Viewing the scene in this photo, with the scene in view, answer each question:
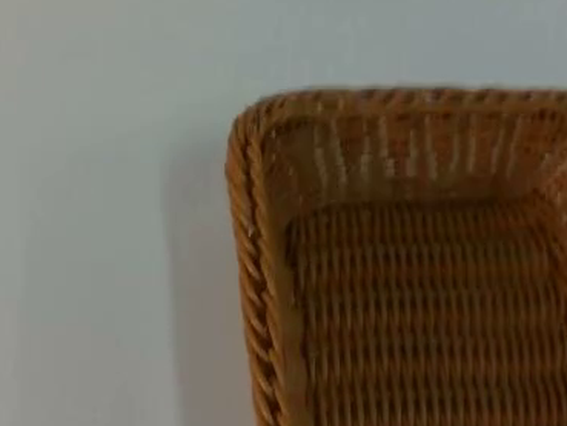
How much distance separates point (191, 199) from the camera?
457 millimetres

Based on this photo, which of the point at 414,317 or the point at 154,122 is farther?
the point at 154,122

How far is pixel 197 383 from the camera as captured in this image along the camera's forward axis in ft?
1.324

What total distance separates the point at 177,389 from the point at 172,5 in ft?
0.745

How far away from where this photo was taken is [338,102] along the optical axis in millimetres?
418

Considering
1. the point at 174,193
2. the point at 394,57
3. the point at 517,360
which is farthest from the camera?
the point at 394,57

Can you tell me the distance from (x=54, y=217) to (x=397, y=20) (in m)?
0.230

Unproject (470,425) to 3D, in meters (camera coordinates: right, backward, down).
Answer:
(0.079, -0.396, 0.090)

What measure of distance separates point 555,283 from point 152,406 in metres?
0.196

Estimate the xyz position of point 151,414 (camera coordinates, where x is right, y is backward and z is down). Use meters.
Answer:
(-0.056, -0.393, 0.085)

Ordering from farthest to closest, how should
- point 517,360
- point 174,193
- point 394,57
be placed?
point 394,57 → point 174,193 → point 517,360

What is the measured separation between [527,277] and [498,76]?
0.457 feet

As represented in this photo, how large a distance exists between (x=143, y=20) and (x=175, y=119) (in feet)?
0.224

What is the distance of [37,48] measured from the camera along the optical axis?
1.622 feet

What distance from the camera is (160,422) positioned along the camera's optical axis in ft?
1.284

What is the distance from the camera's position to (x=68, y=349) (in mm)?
403

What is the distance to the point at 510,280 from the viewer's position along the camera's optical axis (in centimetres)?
44.2

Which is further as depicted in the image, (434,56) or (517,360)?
(434,56)

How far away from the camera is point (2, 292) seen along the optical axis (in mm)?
414

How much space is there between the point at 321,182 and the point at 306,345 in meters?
0.078

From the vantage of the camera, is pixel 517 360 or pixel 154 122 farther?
pixel 154 122

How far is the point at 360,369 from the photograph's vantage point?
15.98 inches

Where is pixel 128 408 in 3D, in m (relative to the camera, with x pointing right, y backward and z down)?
(-0.066, -0.393, 0.082)
